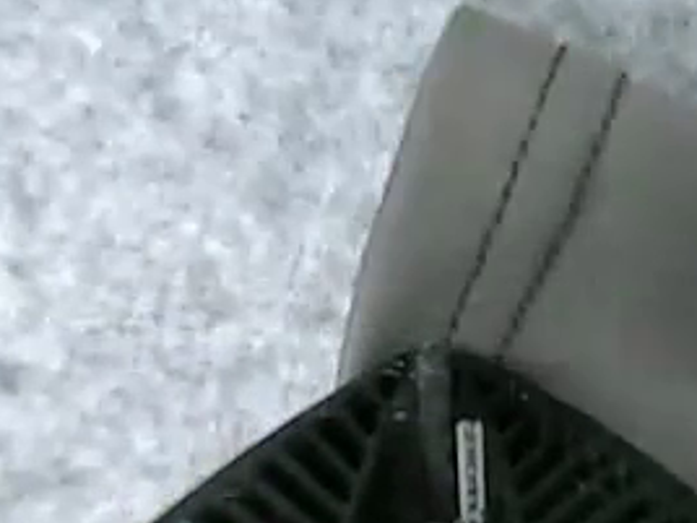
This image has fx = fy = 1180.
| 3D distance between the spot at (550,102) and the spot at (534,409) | 3.2 centimetres |
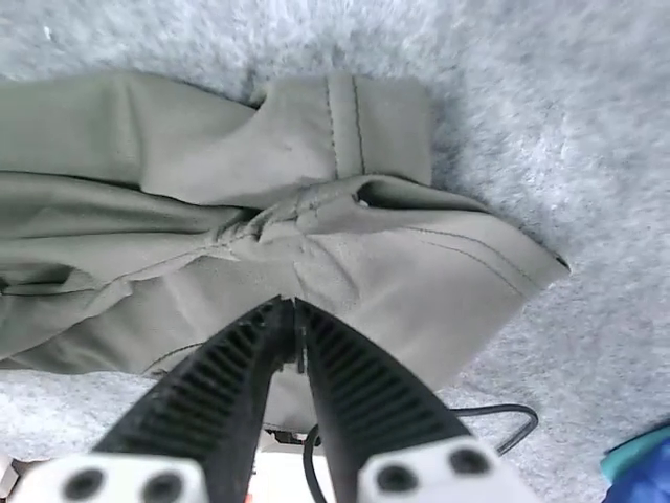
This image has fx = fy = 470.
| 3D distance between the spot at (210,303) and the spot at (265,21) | 10.7 centimetres |
